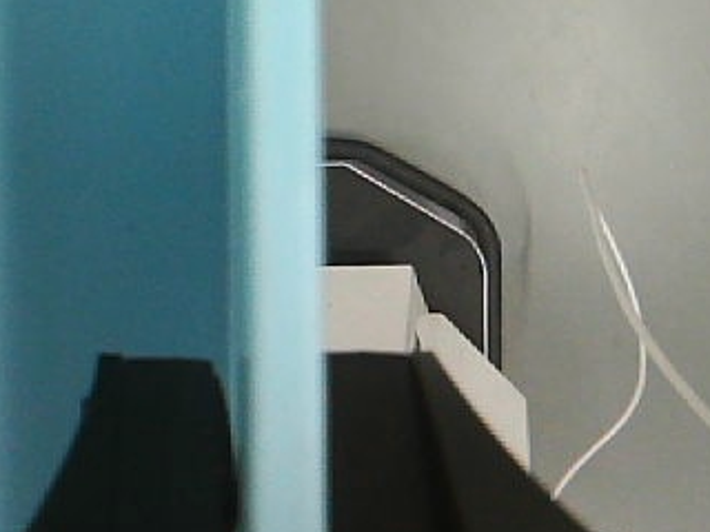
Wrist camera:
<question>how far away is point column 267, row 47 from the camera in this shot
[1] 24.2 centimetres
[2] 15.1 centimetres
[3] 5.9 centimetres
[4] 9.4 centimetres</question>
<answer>4</answer>
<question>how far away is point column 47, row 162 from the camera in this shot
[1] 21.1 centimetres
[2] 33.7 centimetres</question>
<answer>1</answer>
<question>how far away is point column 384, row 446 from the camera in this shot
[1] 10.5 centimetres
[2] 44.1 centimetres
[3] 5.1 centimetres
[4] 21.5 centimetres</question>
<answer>1</answer>
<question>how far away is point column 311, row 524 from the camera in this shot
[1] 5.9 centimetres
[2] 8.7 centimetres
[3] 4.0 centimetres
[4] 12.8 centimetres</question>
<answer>2</answer>
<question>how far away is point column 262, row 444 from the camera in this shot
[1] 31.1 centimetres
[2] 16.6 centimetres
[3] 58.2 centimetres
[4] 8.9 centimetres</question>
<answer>4</answer>
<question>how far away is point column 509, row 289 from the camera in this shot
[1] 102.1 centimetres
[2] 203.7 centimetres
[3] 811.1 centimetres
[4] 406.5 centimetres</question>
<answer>1</answer>
